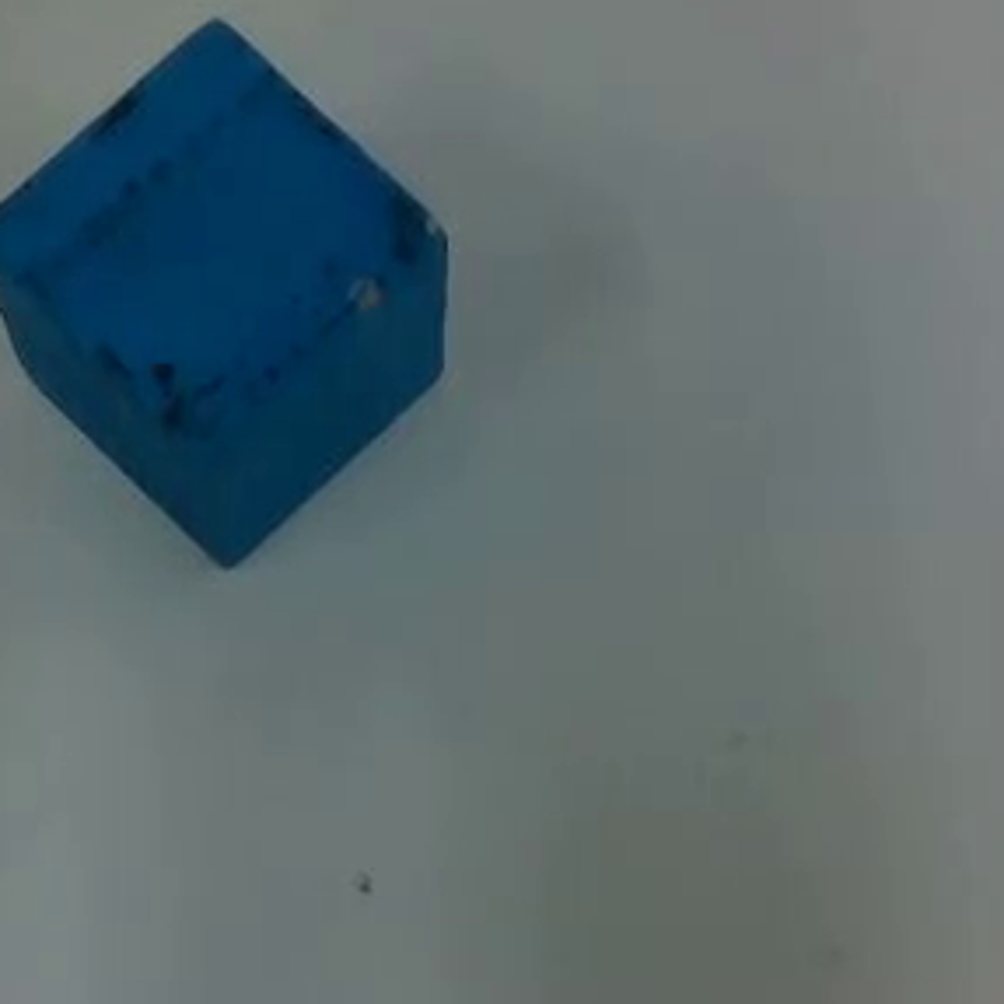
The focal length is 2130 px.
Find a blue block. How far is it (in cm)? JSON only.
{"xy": [215, 281], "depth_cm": 30.4}
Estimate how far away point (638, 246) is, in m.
0.36
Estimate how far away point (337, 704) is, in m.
0.34
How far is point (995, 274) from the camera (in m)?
0.35
